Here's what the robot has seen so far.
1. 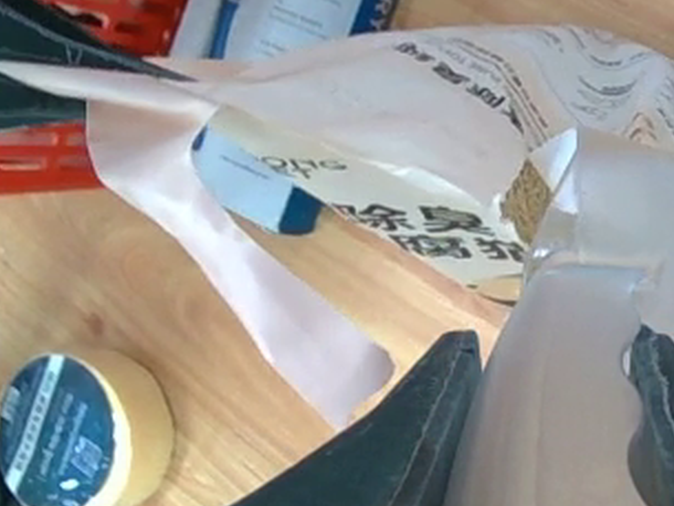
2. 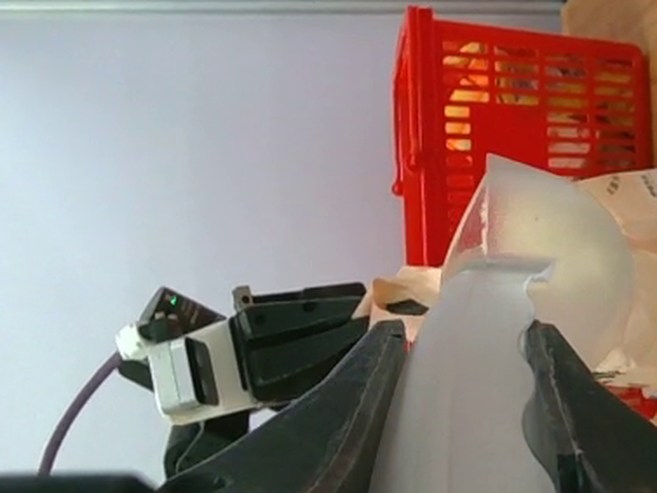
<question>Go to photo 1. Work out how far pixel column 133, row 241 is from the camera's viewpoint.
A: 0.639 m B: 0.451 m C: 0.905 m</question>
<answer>A</answer>
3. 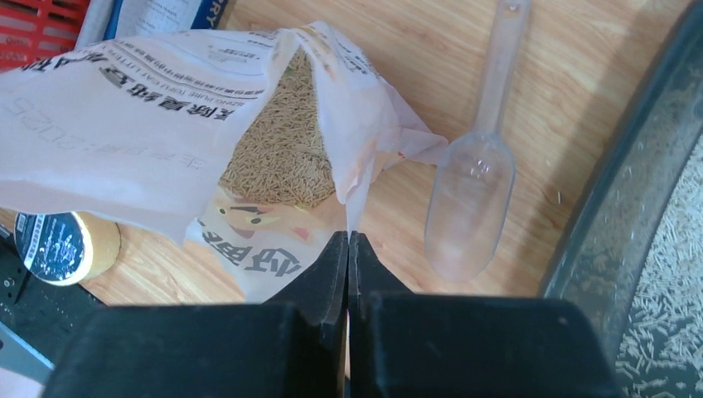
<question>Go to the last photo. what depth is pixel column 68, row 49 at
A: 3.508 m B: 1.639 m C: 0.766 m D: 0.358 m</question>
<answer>D</answer>
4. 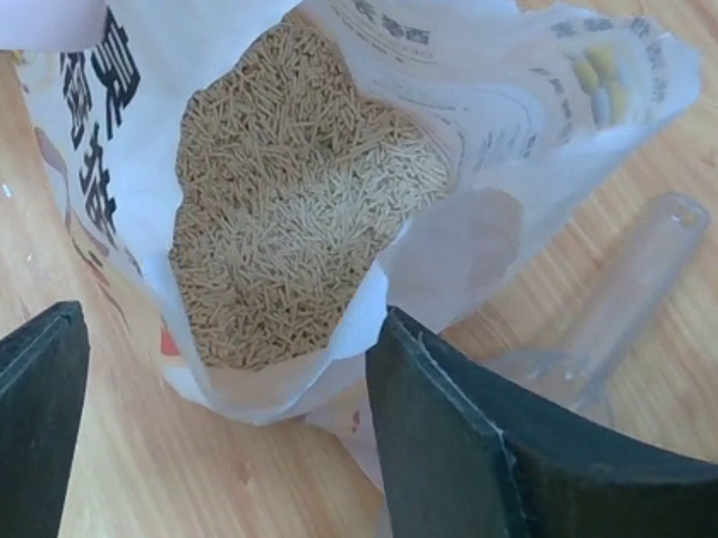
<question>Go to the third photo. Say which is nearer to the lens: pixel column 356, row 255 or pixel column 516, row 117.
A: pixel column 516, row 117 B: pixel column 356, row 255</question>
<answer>B</answer>
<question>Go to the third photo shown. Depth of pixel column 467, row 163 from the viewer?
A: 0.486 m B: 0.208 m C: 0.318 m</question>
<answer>C</answer>
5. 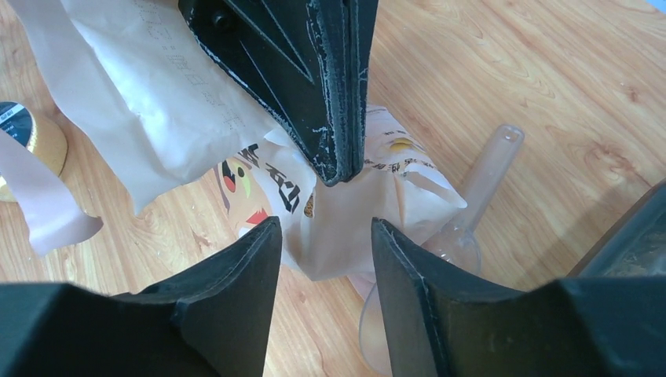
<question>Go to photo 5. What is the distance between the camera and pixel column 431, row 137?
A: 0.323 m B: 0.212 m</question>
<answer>A</answer>
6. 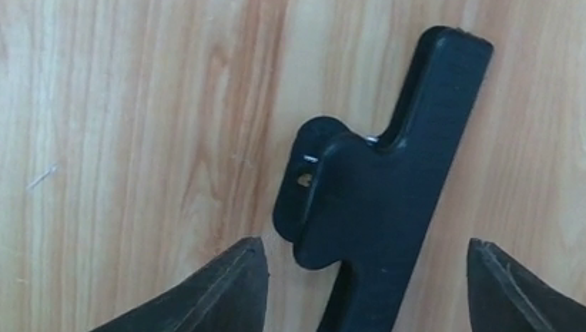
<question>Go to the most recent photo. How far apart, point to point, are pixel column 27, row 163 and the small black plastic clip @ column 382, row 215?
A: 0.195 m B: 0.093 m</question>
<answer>B</answer>
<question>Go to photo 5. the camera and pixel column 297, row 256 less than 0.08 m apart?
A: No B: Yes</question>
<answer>A</answer>
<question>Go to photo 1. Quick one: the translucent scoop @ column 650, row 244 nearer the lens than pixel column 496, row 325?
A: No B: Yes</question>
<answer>B</answer>
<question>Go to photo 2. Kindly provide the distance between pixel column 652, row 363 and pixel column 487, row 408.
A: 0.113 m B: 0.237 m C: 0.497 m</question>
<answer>B</answer>
